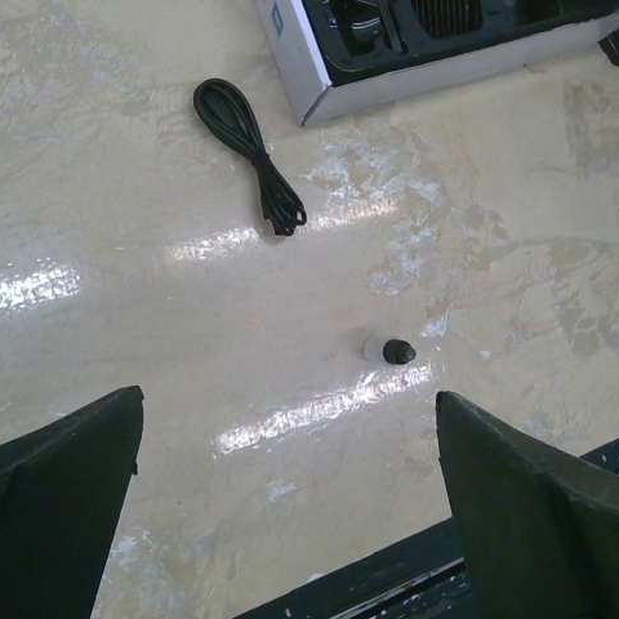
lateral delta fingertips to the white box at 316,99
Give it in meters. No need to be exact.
right by 0.01 meters
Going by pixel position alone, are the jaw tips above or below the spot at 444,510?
above
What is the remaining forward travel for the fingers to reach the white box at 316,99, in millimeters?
217 millimeters
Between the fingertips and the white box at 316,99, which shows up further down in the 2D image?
the fingertips
